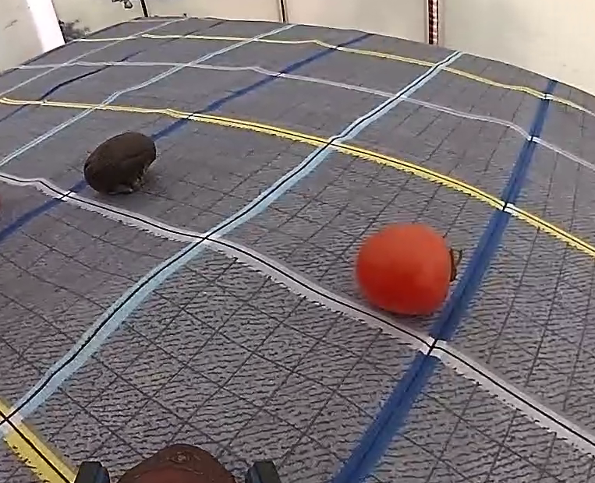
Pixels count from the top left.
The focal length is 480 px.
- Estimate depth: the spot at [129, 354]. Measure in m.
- 0.153 metres
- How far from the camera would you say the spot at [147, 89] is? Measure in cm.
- 38.2 centimetres
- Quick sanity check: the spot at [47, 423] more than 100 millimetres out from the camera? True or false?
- True
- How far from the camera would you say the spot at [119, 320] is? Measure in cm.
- 16.6 centimetres
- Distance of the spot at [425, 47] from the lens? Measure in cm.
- 47.8 centimetres
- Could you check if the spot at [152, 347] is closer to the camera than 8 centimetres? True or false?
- False
